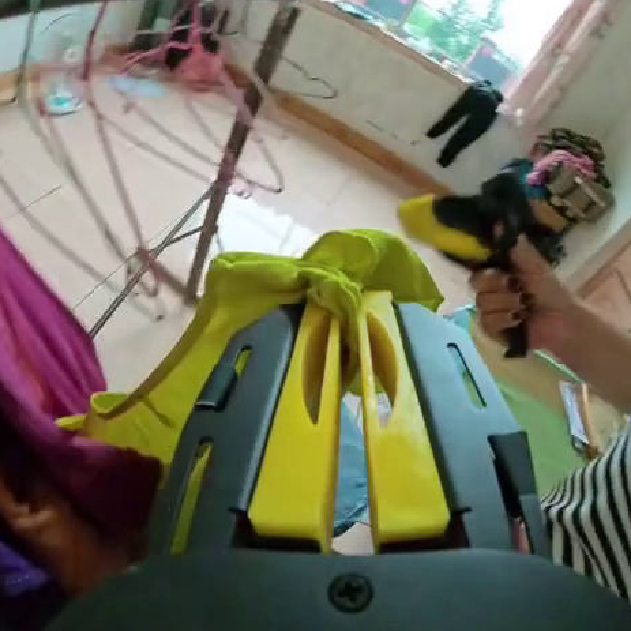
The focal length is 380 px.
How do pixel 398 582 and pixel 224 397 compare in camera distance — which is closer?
pixel 398 582

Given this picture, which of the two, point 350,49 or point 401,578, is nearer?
point 401,578

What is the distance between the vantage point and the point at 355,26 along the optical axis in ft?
8.900

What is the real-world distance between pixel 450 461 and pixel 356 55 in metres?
3.663

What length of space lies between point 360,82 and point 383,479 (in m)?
3.688

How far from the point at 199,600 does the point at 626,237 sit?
3011mm

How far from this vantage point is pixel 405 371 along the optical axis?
92 mm

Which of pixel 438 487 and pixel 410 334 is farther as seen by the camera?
pixel 410 334

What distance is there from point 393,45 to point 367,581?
142.03 inches

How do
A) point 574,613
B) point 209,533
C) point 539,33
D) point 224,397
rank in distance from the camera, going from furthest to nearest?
1. point 539,33
2. point 224,397
3. point 209,533
4. point 574,613

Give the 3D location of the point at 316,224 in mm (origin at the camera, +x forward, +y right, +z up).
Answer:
(2477, 5, 599)

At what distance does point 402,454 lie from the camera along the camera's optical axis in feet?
0.240

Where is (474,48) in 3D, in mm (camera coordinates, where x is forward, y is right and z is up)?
(2632, 1333, 2305)

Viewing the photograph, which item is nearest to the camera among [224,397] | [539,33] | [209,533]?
[209,533]

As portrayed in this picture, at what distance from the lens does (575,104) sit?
2426 millimetres

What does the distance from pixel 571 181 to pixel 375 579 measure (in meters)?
3.070

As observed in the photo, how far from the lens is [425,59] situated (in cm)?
272.8

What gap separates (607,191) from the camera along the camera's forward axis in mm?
2216

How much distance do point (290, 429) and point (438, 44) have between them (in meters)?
3.714

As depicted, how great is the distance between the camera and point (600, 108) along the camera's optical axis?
2349mm

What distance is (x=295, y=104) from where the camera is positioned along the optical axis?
3.373 metres

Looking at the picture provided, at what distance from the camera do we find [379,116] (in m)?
3.213

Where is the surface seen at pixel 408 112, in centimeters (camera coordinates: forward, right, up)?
(309.4, 81.0, 182.8)
